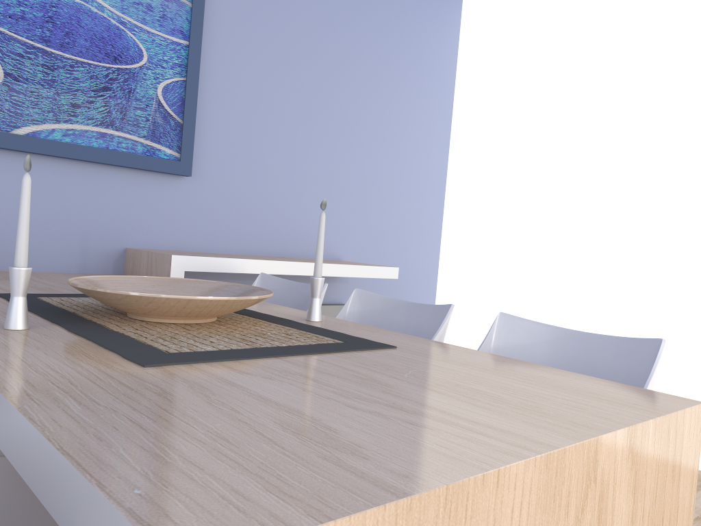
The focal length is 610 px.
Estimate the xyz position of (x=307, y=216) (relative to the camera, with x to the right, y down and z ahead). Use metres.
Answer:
(-0.24, -0.26, 3.39)

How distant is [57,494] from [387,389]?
512mm

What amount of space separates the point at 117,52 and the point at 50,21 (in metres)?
0.27

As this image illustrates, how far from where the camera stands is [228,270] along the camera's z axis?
2558 millimetres

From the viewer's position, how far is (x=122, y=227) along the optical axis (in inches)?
107

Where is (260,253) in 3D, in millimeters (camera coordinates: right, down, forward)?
(-475, -49, 3205)

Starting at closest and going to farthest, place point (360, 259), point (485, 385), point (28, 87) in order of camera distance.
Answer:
point (485, 385) < point (28, 87) < point (360, 259)

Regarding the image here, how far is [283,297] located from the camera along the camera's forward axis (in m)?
2.48

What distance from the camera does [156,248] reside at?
9.25 ft

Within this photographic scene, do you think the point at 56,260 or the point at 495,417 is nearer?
the point at 495,417

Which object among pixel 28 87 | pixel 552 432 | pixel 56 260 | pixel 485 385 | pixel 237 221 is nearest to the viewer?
pixel 552 432

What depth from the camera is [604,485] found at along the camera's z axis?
824 mm

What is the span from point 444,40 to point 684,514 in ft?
11.7

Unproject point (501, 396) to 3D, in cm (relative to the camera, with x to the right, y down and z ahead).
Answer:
(25, 22, 99)

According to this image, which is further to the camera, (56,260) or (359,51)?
(359,51)

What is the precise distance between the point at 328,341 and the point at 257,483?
2.70ft

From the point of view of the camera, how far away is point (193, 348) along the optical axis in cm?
116

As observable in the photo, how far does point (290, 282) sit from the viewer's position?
2479mm

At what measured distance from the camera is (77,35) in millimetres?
2453

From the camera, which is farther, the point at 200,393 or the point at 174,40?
the point at 174,40

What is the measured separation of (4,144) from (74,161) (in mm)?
287

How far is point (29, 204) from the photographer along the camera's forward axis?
47.3 inches

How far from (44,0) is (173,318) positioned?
5.51 ft
